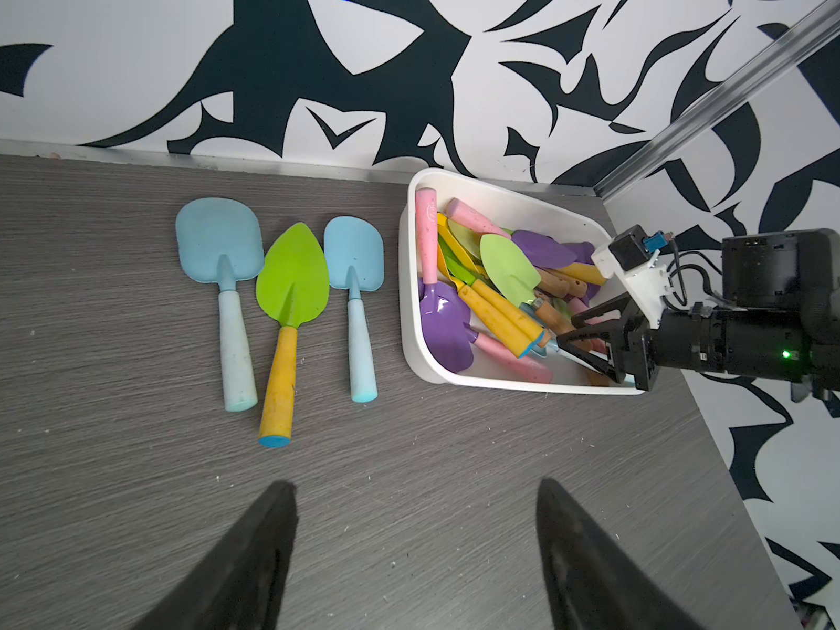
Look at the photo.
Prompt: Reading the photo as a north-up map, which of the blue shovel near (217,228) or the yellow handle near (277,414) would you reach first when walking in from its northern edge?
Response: the blue shovel

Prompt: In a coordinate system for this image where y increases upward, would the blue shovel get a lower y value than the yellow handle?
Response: no

